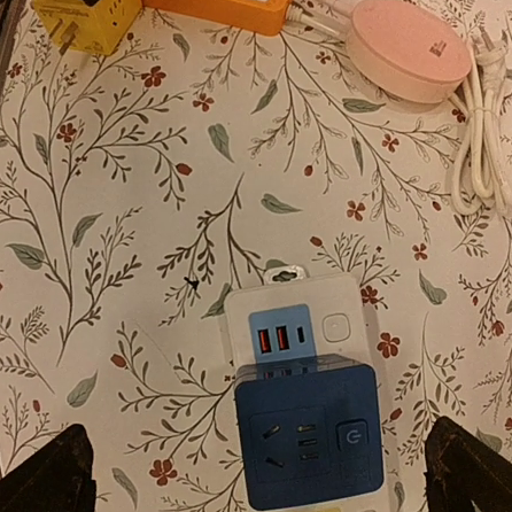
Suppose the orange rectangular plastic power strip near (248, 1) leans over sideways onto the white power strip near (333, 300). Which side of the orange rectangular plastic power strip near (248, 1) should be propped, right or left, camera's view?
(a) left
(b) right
(b)
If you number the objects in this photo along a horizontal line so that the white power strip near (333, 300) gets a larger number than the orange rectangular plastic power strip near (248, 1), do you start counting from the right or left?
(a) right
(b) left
(b)
